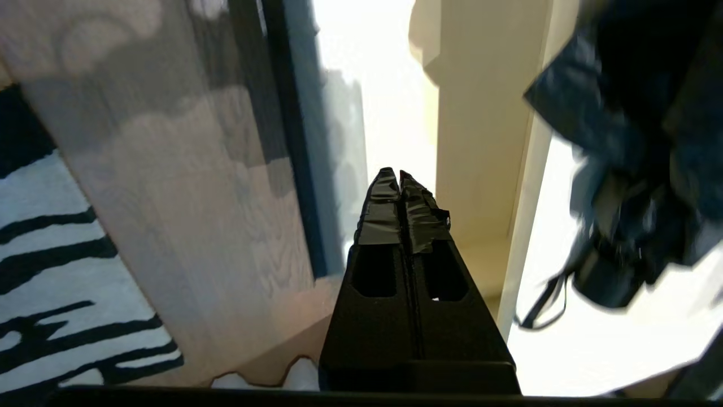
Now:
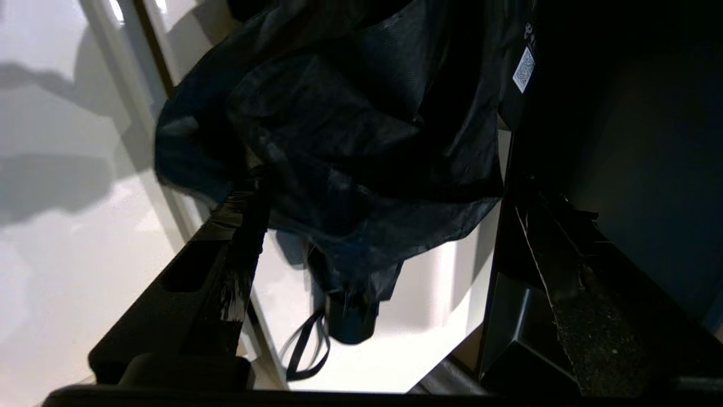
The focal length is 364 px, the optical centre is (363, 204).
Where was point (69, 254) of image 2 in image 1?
[347, 152]
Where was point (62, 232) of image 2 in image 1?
[350, 132]
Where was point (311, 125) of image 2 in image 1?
out of view
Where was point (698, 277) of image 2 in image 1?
out of view
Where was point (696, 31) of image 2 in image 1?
out of view
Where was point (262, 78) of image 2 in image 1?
moved
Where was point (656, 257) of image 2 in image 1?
out of view
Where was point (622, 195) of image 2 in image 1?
out of view
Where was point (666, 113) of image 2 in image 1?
out of view
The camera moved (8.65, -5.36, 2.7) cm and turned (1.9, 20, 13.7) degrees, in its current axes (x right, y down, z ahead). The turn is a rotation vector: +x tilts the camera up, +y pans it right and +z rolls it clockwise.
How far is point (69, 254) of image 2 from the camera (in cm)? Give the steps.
In image 1: (347, 152)
Lens distortion: small
Corrected for the turn = (347, 152) rotated by (-1.9, -20, -13.7) degrees = (202, 182)
Parallax in x = 202 - 69 = 133 px
Pixels from centre = 202 - 363 = -161 px
Depth = (focal length * move right - pixels from centre * move ahead) / parallax = (364 * 8.65 - (-161) * 2.7) / 133 = (3148.6 - (-434.7)) / 133 = 3583.3 / 133 = 26.9 cm
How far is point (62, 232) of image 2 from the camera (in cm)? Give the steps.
In image 1: (350, 132)
Lens distortion: small
Corrected for the turn = (350, 132) rotated by (-1.9, -20, -13.7) degrees = (200, 160)
Parallax in x = 200 - 62 = 138 px
Pixels from centre = 200 - 363 = -163 px
Depth = (focal length * move right - pixels from centre * move ahead) / parallax = (364 * 8.65 - (-163) * 2.7) / 138 = (3148.6 - (-440.1)) / 138 = 3588.7 / 138 = 26.0 cm
